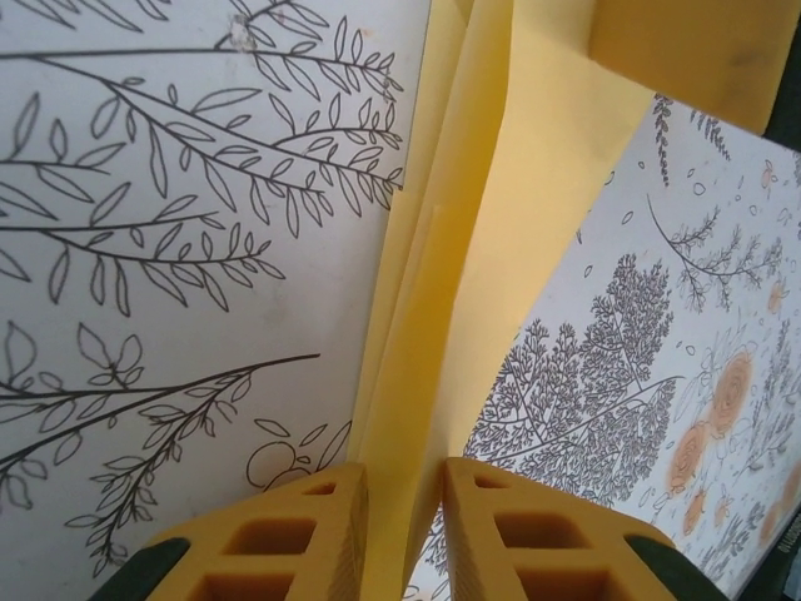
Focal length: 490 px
- lateral move to align with the folded yellow paper at (501, 226): Right: 19mm.
- the folded yellow paper at (501, 226) depth along approach from the fingertips: 24mm.
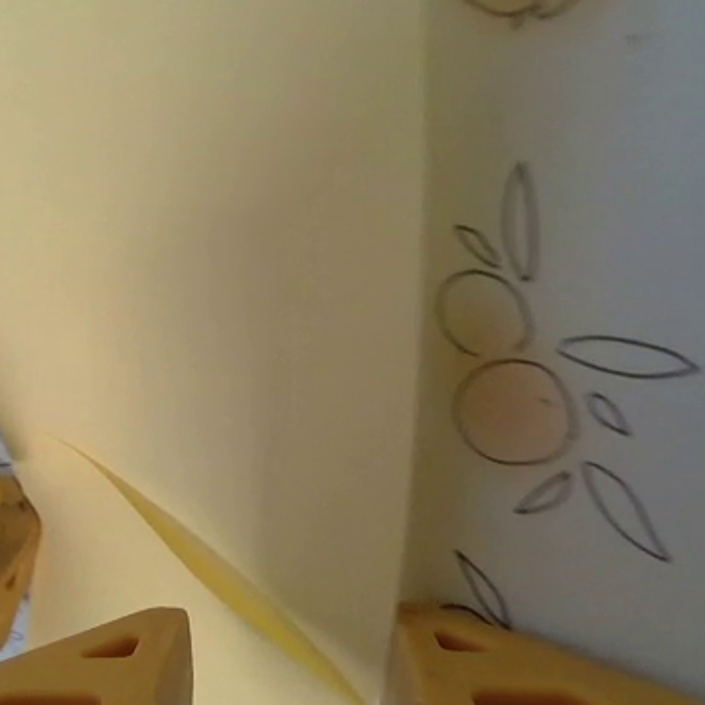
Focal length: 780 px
- lateral move to align with the sheet at (184, 226): Left: 13mm.
- the sheet at (184, 226) depth along approach from the fingertips: 27mm.
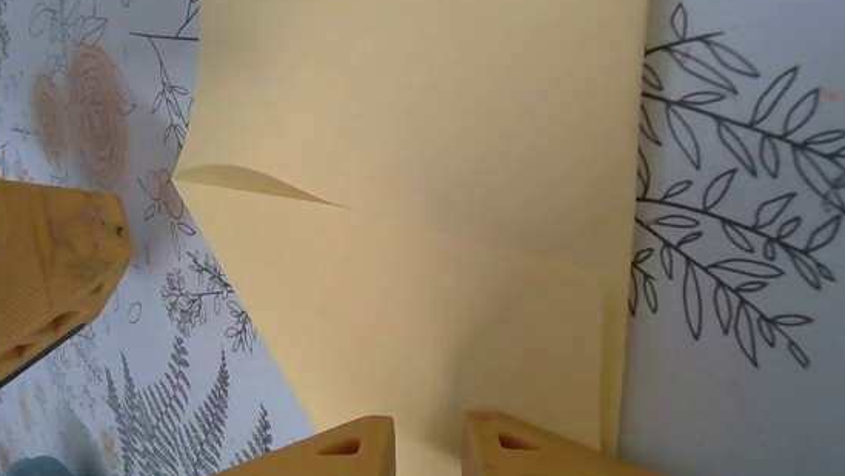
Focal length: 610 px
- the paper at (425, 87) depth along approach from the fingertips: 20mm.
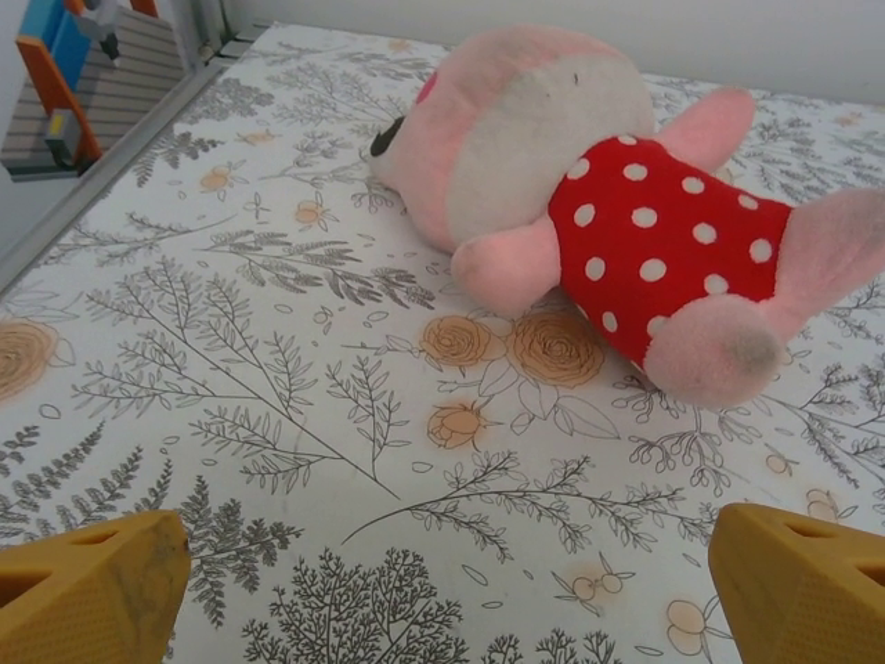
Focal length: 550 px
- the red polka-dot dress at (609, 208) depth along approach from the fingertips: 122mm.
